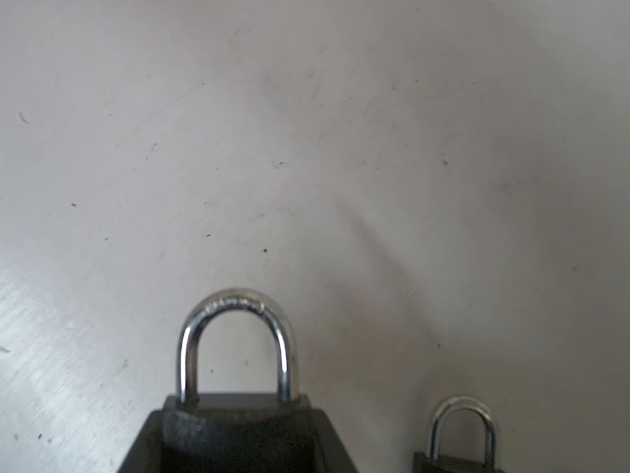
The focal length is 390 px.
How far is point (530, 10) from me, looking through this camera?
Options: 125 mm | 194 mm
194 mm
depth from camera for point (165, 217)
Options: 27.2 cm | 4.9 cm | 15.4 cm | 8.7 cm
15.4 cm
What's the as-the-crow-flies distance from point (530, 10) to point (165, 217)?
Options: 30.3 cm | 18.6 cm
18.6 cm
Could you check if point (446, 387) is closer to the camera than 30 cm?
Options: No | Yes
Yes
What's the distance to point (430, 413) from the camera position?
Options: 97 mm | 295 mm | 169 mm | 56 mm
169 mm
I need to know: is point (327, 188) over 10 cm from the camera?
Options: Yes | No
Yes
